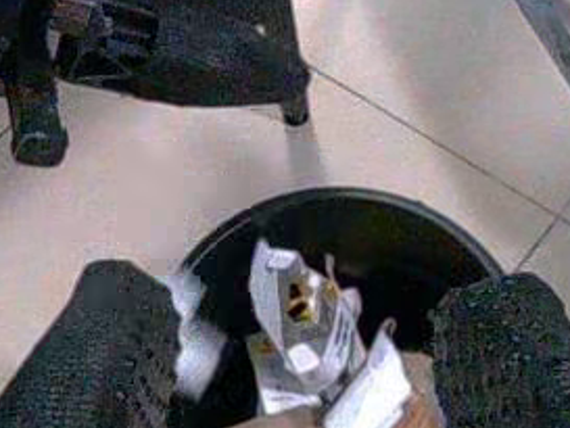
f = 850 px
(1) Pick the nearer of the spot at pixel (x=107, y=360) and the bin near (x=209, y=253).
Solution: The spot at pixel (x=107, y=360)
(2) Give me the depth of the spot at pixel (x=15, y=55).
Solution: 19.1 centimetres
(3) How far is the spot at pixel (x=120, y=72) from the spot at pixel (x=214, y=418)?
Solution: 43.1 centimetres
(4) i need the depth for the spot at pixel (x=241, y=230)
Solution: 57.7 centimetres
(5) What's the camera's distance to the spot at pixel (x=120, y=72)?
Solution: 20.2 centimetres
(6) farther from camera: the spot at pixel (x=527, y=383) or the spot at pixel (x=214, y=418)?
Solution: The spot at pixel (x=214, y=418)
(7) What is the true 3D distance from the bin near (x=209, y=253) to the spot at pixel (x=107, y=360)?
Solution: 49.0 centimetres
